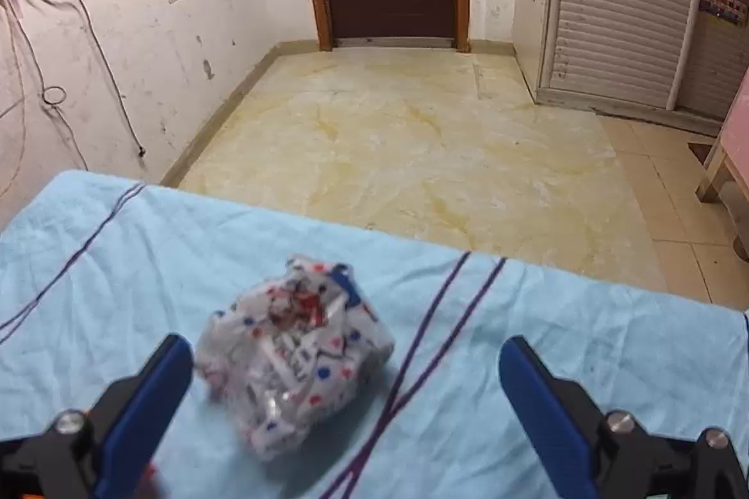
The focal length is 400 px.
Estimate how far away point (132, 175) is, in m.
1.241
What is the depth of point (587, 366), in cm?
12.7
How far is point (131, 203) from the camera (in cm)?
22.9
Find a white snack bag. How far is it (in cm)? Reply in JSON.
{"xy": [293, 348], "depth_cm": 12.3}
